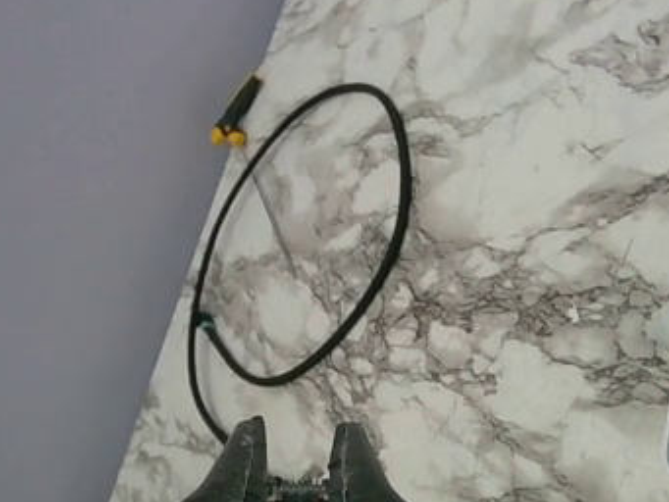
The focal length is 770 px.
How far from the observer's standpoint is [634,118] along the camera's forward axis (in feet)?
1.26

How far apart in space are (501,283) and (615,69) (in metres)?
0.12

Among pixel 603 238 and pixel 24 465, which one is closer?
pixel 603 238

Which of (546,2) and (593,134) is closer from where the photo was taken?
(593,134)

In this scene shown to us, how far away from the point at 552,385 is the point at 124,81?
540 mm

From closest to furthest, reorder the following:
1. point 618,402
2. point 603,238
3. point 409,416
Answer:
point 618,402
point 603,238
point 409,416

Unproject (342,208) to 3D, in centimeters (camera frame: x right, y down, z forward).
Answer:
(0.6, -3.0, 57.0)

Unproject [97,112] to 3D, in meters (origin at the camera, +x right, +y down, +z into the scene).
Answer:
(-0.222, -0.128, 0.741)

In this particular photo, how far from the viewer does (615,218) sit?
1.222 feet

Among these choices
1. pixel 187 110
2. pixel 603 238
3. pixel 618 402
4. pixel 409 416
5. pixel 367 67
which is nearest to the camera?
pixel 618 402

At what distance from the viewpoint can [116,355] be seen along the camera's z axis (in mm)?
769

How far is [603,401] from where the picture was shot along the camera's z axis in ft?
1.12

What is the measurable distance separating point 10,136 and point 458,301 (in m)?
0.47

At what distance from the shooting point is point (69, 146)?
2.398ft

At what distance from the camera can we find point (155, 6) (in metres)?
0.76

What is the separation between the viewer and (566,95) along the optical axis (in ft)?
1.40

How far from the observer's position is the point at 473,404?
1.319 ft

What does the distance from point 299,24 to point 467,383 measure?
0.44 m

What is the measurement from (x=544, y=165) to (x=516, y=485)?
17.2cm

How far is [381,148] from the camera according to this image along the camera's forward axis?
556 millimetres

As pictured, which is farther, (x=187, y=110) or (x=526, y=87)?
(x=187, y=110)

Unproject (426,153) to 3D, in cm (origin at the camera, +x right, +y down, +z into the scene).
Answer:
(6.0, -6.2, 51.0)

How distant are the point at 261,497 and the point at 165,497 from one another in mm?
583
